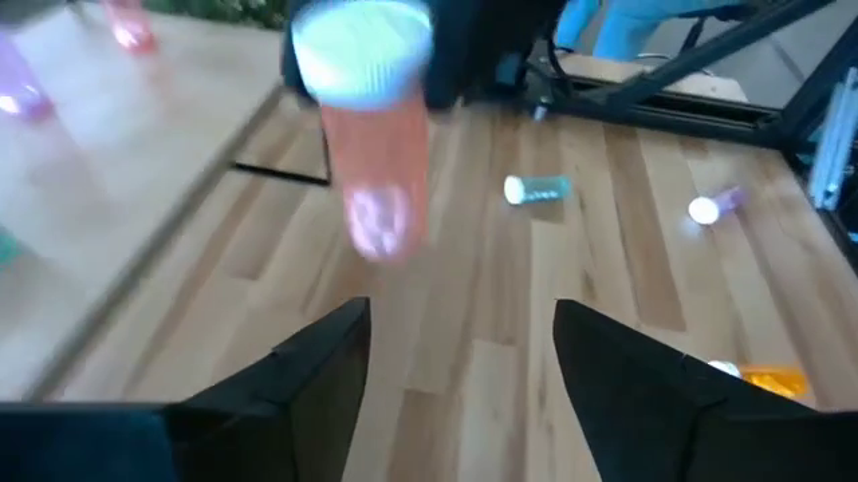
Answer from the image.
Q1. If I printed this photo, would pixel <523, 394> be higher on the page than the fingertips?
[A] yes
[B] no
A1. B

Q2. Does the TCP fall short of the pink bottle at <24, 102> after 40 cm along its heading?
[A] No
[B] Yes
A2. A

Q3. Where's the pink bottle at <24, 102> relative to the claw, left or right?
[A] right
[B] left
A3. B

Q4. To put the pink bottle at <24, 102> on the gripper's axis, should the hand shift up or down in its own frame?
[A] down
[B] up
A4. B

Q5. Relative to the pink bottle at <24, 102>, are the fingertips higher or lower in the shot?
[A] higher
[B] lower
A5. B

